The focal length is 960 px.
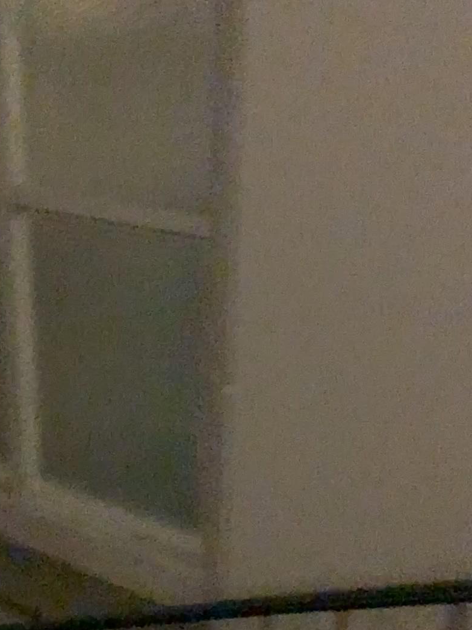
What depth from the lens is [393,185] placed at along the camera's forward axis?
158cm

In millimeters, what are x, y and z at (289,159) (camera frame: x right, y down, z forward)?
(92, -269, 1669)

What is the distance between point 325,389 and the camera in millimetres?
1748

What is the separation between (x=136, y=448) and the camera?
2386mm

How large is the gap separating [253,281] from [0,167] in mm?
915

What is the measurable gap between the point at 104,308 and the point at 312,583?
2.75ft

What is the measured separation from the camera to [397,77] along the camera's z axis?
60.2 inches

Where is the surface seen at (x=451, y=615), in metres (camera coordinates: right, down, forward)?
(0.38, 0.53, 1.71)

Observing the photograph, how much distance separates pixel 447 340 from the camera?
160cm

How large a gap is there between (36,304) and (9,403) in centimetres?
31

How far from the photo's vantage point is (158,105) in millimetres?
2081

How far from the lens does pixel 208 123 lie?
201 cm

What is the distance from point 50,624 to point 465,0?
1.72 meters

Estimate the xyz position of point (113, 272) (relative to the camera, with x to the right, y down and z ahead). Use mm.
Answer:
(-290, -101, 2273)

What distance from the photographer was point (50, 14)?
2.23m

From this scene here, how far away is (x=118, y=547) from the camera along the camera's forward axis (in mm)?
2480
